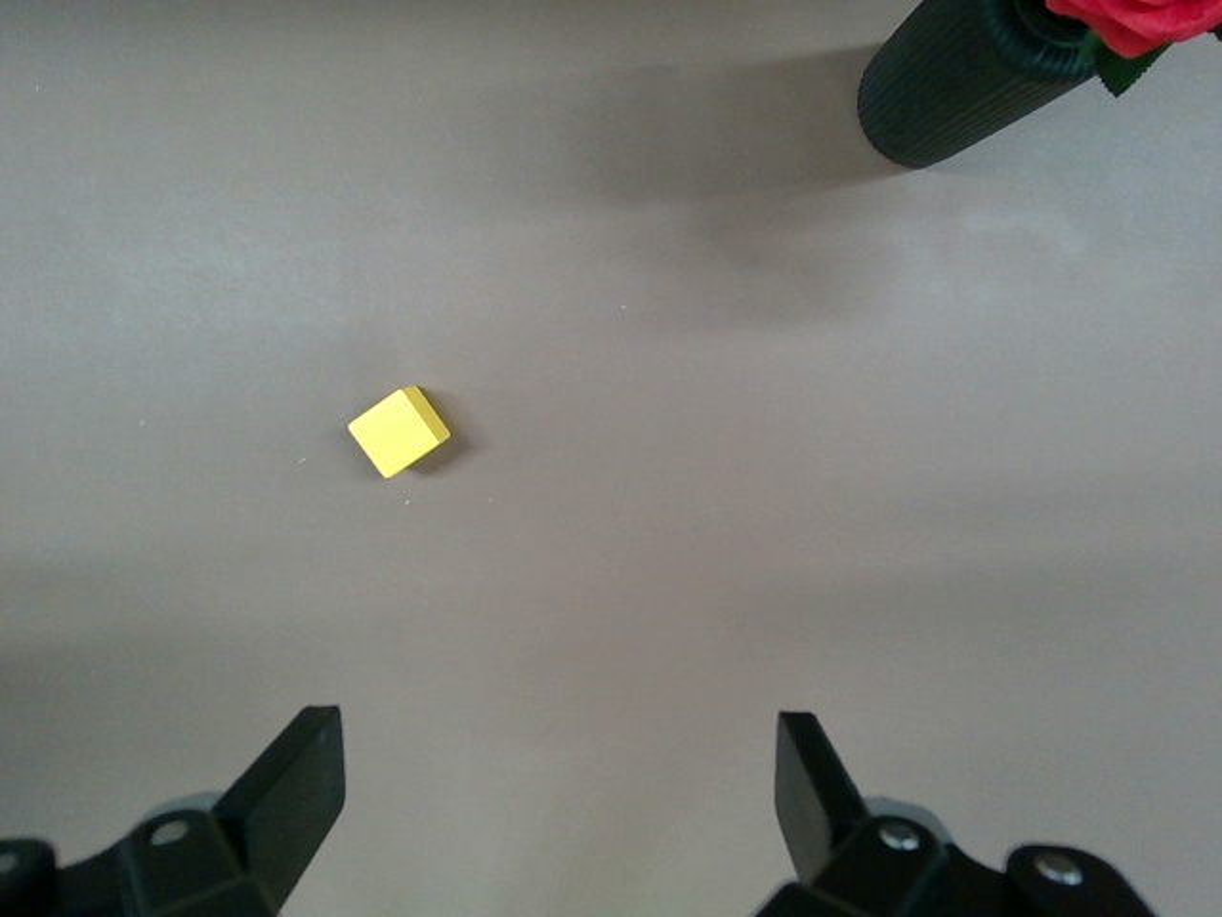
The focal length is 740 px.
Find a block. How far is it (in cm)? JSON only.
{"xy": [401, 428], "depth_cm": 54.0}
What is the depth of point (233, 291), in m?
0.57
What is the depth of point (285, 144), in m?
0.55
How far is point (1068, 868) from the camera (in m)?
0.10
